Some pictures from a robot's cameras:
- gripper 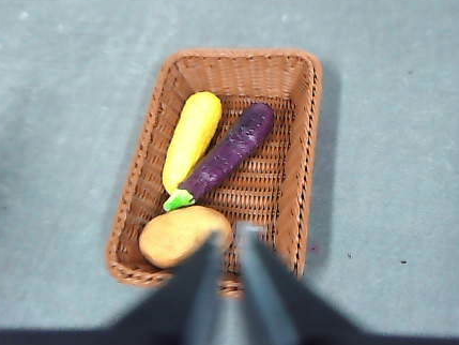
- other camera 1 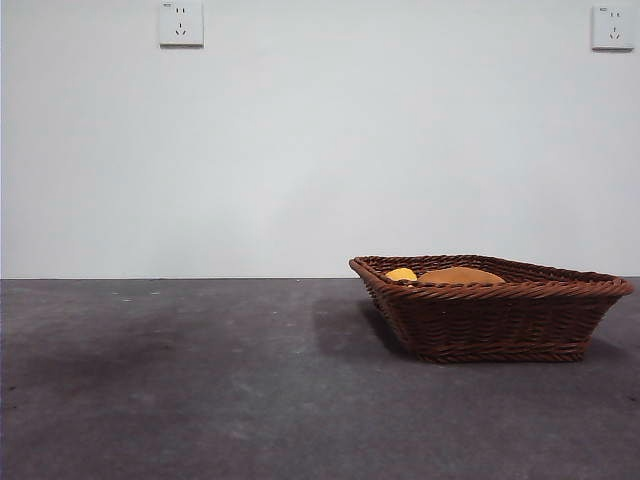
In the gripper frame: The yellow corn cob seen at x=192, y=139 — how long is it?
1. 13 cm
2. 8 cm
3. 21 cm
1

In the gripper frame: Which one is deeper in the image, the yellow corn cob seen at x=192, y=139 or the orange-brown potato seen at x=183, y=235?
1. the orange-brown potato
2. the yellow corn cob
2

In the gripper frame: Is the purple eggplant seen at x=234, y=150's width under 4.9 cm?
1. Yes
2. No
1

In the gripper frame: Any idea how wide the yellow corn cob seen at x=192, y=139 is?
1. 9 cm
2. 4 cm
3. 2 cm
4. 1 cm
2

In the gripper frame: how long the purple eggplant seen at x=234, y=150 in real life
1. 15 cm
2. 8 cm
1

